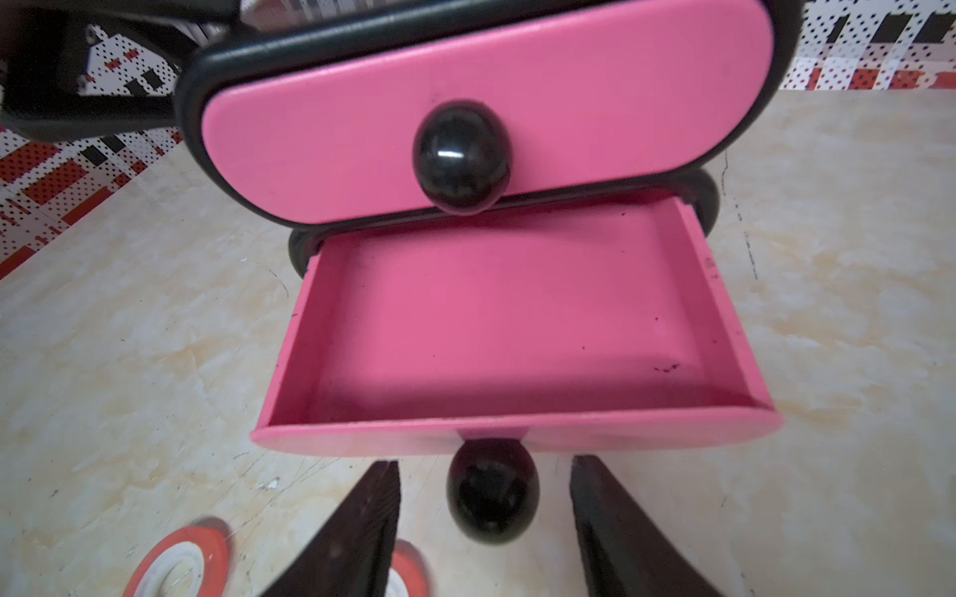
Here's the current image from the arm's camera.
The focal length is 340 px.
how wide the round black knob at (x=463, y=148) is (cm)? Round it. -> About 3 cm.
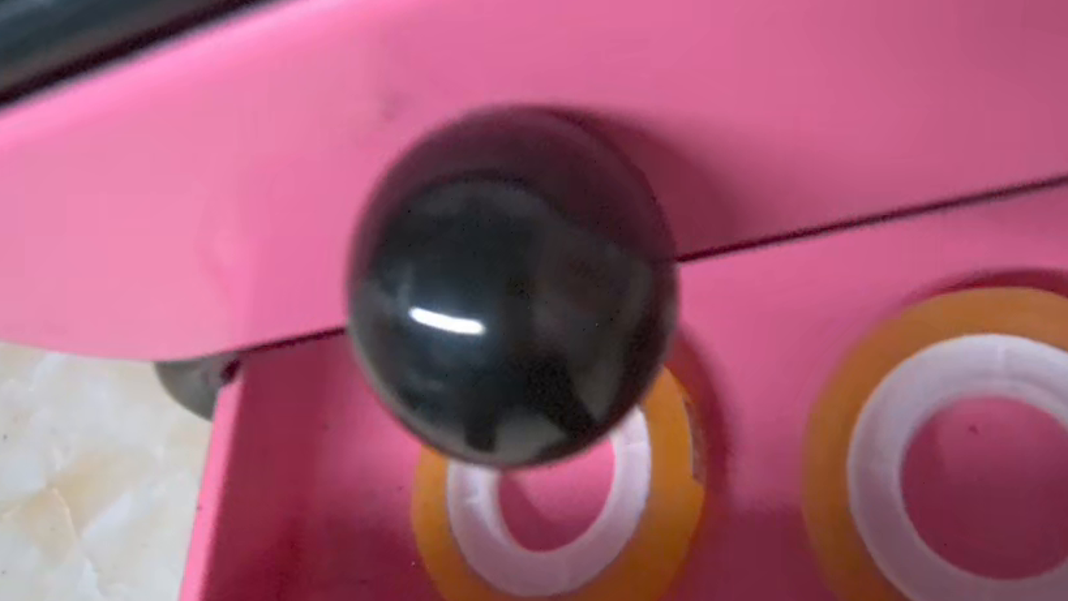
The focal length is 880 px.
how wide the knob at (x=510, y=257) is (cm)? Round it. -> About 3 cm.
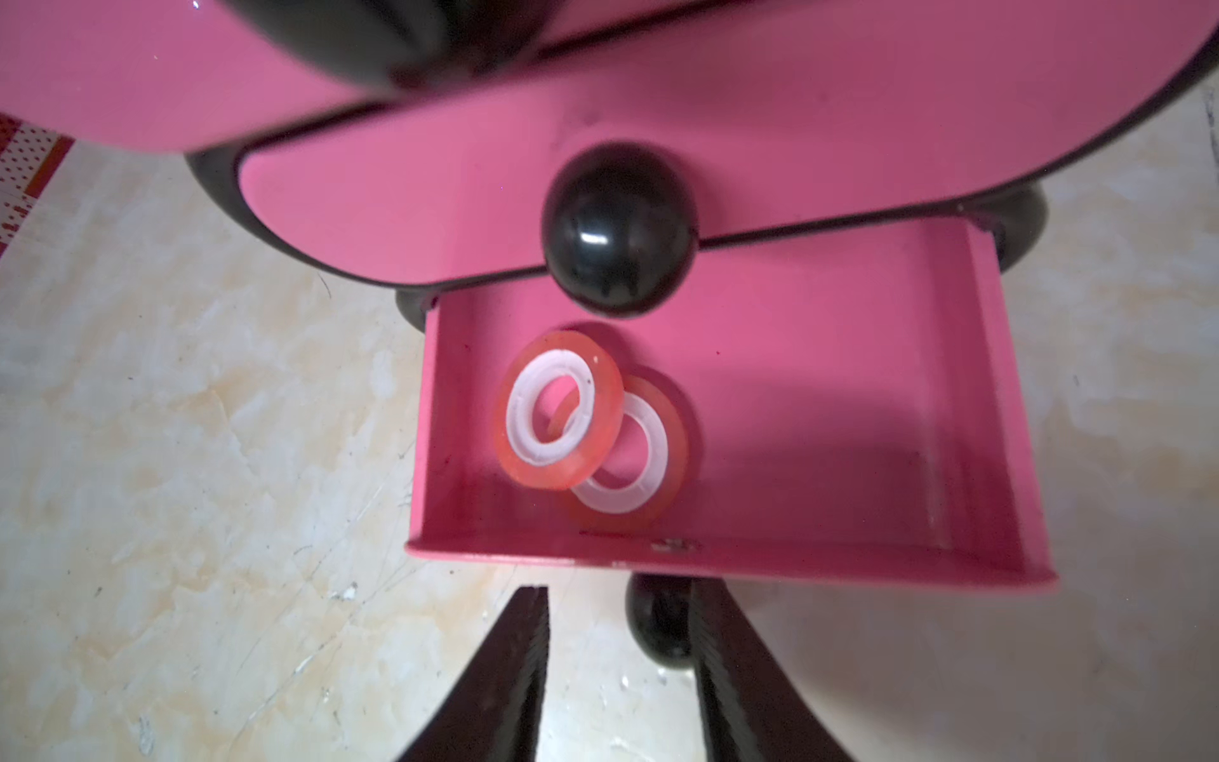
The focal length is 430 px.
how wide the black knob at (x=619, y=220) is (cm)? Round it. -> About 3 cm.
